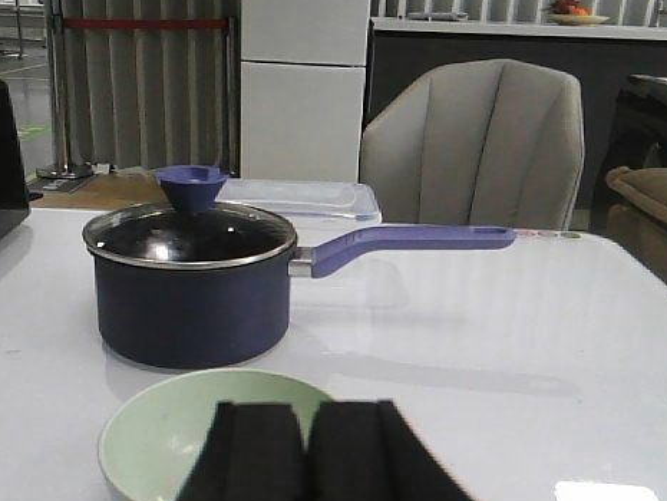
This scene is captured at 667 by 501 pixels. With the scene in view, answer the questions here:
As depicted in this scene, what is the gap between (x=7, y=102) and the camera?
785 mm

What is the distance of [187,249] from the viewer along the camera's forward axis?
0.56 metres

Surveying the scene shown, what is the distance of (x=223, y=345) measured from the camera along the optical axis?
1.758ft

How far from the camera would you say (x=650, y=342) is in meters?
0.64

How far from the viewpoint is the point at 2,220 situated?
762 mm

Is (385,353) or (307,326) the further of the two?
(307,326)

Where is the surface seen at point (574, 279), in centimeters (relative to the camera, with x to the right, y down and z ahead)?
(25.8, 3.1, 77.9)

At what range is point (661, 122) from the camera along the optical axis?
2.12 m

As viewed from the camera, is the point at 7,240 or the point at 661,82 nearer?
the point at 7,240

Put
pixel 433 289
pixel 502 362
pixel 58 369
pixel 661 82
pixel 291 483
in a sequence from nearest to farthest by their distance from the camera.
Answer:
pixel 291 483 → pixel 58 369 → pixel 502 362 → pixel 433 289 → pixel 661 82

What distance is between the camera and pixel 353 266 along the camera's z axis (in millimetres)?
778

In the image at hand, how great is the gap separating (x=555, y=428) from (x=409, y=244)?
174 millimetres

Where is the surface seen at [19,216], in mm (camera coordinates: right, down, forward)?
(-366, -40, 809)

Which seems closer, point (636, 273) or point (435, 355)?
point (435, 355)

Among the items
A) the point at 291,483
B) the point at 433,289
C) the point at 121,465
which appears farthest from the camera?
the point at 433,289

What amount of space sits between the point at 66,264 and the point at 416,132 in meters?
1.08

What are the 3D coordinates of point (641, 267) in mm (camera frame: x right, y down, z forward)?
(348, 20, 828)

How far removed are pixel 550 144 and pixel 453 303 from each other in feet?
2.98

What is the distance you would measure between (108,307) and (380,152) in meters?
1.16

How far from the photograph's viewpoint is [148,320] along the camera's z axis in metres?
0.52

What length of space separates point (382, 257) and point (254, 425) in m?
0.71

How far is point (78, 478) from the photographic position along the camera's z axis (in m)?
0.41

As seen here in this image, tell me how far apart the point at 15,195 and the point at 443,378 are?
1.762ft
